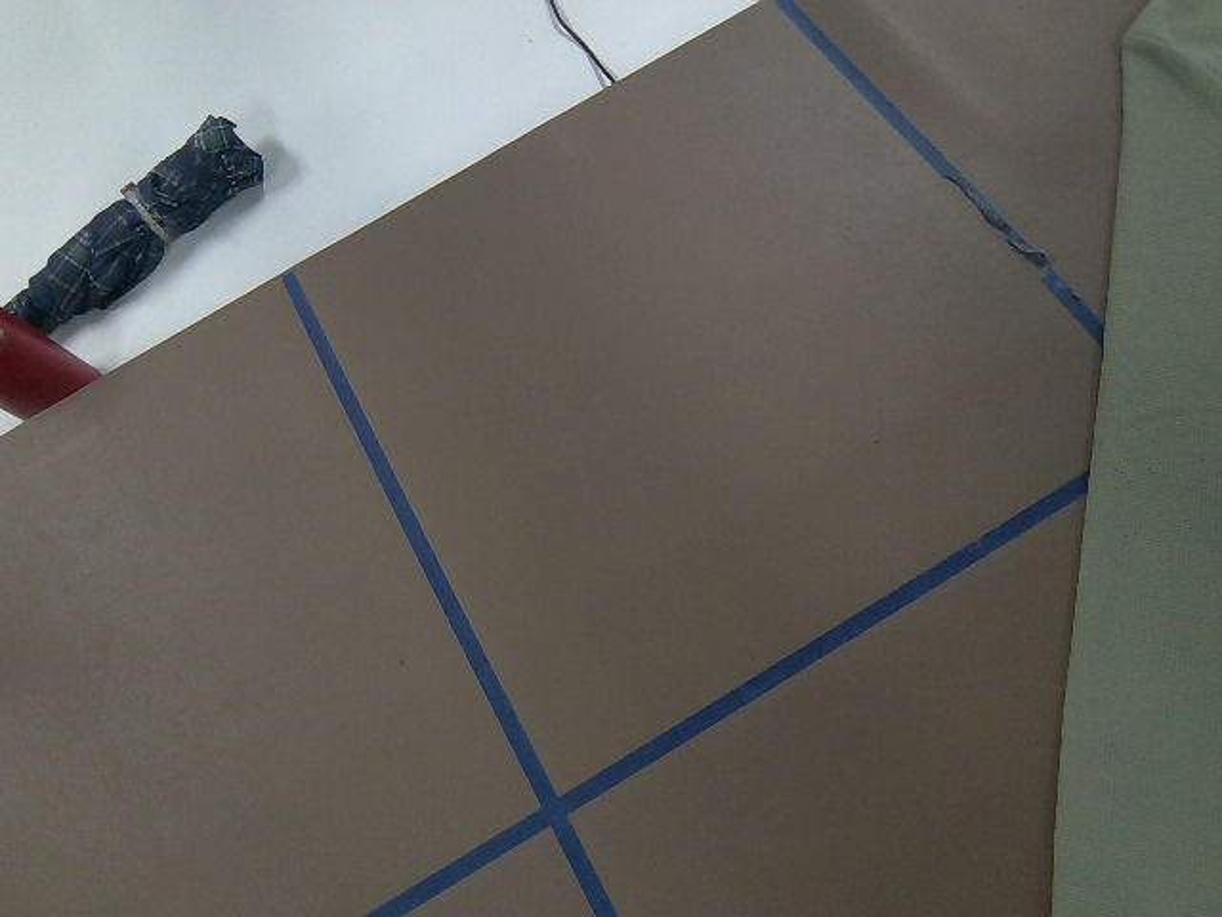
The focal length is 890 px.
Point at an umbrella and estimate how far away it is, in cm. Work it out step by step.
Pixel: (117, 249)
Edges: (111, 207), (157, 262)
Size in pixels = √((157 - 111)² + (262 - 207)²) = 72 px
Actual size ≈ 5.6 cm
Depth = focal length × actual size / size in pixels = 890 × 5.6 / 72 = 69.2 cm
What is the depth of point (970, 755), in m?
0.45
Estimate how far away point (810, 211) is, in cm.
56.9
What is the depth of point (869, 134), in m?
0.58
